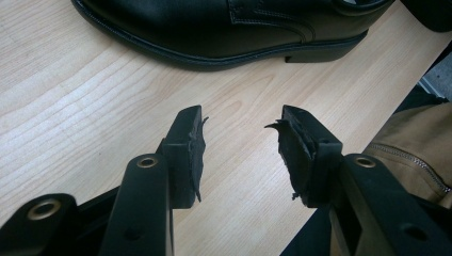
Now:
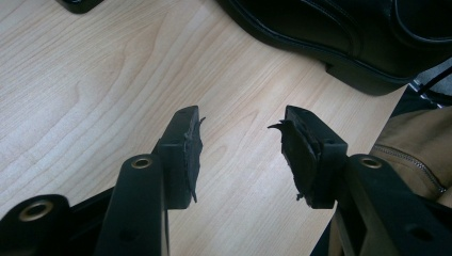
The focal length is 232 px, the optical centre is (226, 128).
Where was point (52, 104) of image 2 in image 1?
[88, 44]
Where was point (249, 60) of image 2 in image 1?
hidden
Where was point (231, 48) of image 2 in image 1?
hidden
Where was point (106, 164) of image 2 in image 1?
[129, 103]
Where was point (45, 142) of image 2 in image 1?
[79, 76]
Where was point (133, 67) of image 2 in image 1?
hidden
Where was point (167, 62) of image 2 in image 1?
hidden
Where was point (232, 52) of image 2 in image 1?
hidden
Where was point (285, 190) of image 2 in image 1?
hidden
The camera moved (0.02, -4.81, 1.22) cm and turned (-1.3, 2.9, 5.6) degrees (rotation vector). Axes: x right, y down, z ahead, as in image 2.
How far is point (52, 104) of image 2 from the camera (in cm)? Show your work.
Same point in image 1: (88, 44)
Lens distortion: small
With the camera's turn undone = (88, 44) rotated by (1.3, -2.9, -5.6) degrees = (62, 50)
Disparity in y = 50 − 104 = -54 px
Pixels from centre = 50 − 128 = -78 px
Depth = (focal length × move down − pixels from centre × move ahead) ÷ disparity = (232 × (-4.81) − (-78) × 1.22) ÷ (-54) = (-1115.92 − (-95.16)) ÷ (-54) = -1020.76 ÷ (-54) = 18.9 cm
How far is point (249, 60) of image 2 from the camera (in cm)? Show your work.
Same point in image 1: hidden, so can't triangulate
Estimated depth ≈ 24.4 cm
